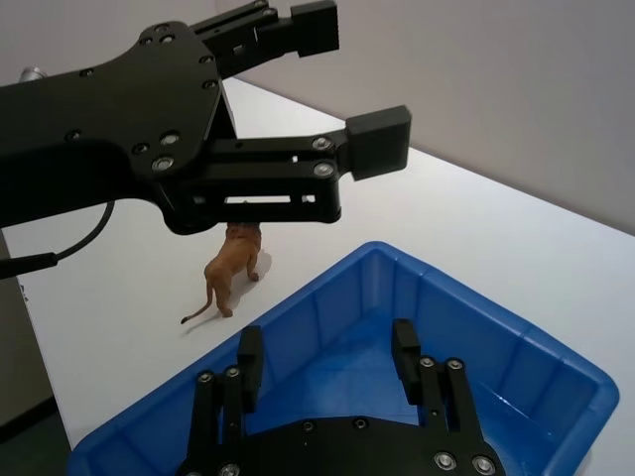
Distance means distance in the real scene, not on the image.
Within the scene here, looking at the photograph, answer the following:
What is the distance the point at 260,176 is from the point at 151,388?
0.906 feet

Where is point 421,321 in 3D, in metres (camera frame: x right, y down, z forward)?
(0.082, 0.065, 0.304)

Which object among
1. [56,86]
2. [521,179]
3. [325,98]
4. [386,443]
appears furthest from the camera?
[325,98]

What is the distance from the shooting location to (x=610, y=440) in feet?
0.830

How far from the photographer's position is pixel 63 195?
122mm

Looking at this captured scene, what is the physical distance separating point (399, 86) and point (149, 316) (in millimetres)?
434

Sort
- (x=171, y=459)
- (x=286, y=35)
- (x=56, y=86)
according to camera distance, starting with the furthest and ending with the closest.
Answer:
(x=171, y=459)
(x=286, y=35)
(x=56, y=86)

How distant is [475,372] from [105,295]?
13.97 inches

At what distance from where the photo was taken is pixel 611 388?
20.6 cm

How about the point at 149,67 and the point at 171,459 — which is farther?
the point at 171,459

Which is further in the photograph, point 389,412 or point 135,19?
point 135,19

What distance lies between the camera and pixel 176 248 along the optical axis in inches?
17.51

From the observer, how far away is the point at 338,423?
0.111 meters

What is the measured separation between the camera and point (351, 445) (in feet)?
0.343

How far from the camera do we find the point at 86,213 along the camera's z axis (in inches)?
20.95

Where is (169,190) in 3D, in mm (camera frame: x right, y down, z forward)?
(-39, -13, 105)

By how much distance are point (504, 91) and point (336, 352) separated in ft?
1.134

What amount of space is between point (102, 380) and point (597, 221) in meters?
0.513

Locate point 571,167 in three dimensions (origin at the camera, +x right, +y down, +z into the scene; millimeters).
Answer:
(276, -77, 418)

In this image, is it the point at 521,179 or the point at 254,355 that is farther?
the point at 521,179

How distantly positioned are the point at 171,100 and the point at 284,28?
6.6 centimetres

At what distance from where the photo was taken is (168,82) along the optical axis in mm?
126

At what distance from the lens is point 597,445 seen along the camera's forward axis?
0.825 ft
